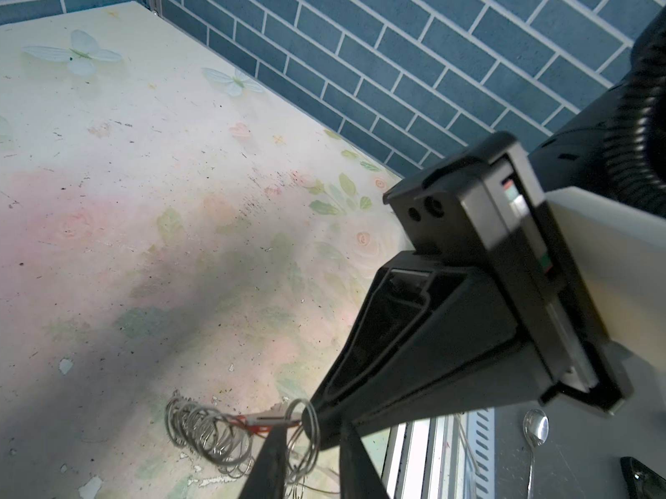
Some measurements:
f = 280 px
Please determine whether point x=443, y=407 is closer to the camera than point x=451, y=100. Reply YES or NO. YES
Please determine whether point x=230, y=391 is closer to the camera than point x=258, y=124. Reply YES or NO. YES
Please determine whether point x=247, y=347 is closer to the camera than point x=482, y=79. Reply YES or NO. YES
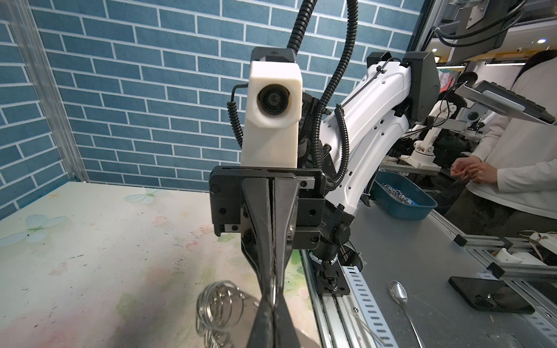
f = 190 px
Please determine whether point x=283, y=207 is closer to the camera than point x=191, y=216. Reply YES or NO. YES
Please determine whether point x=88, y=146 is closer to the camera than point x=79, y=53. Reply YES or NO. NO
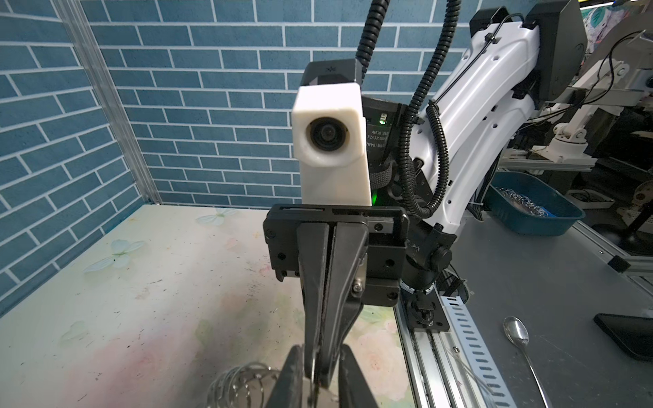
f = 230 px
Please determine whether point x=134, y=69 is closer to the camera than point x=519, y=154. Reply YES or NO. YES
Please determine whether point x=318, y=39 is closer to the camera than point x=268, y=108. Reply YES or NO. YES
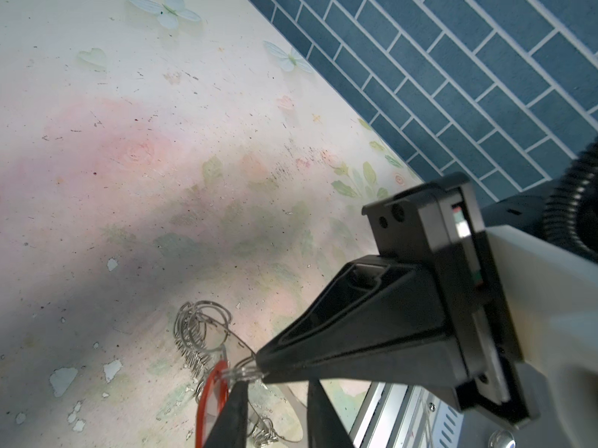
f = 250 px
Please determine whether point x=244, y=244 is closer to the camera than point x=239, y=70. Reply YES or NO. YES
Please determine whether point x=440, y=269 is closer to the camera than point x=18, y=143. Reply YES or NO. YES
